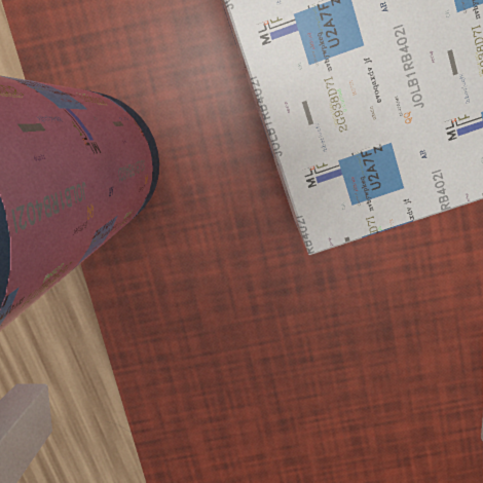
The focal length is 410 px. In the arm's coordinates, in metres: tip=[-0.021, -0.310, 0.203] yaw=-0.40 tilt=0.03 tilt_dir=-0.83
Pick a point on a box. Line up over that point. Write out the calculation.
Box: pixel (384, 54)
Where the gripper would land: (256, 255)
Gap right in the picture ≈ 0.043 m
Gap up in the picture ≈ 0.089 m
Picture right, in the arm's axes = (cos(yaw), sin(yaw)) = (cos(-0.40), sin(-0.40)) = (0.921, -0.389)
Picture up, in the arm's axes = (-sin(yaw), cos(yaw)) = (0.389, 0.921)
Move = gap right × picture right + gap up × picture up = 0.043 × (0.921, -0.389) + 0.089 × (0.389, 0.921) = (0.074, 0.065) m
Target = tip + move = (-0.021, -0.310) + (0.074, 0.065) = (0.053, -0.245) m
Distance to move = √(0.074² + 0.065²) = 0.098 m
Lined up before the move (within 0.02 m)? 0.098 ≥ 0.02, so no
